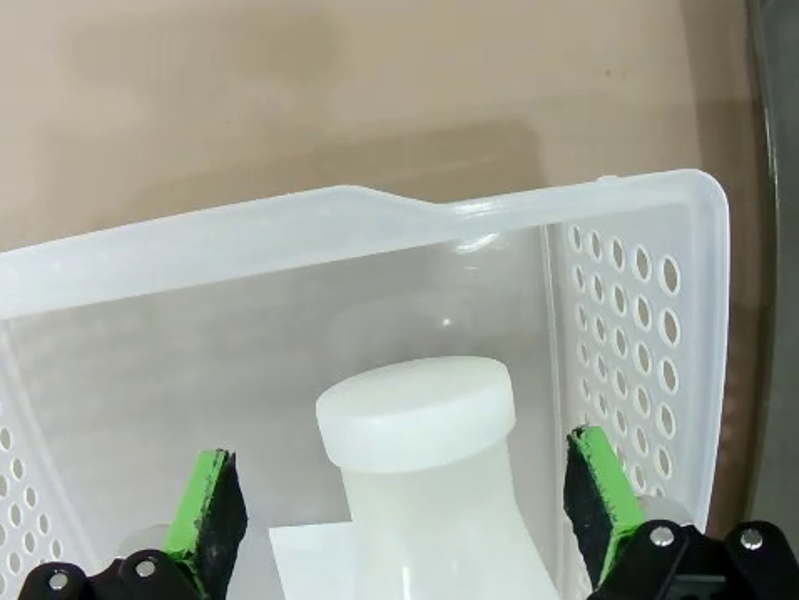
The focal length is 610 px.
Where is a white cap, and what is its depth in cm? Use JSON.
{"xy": [418, 413], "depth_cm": 13.6}
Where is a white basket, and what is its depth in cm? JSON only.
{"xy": [32, 411], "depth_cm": 18.6}
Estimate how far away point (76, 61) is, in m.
0.158
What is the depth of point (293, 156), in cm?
17.0
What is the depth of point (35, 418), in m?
0.187
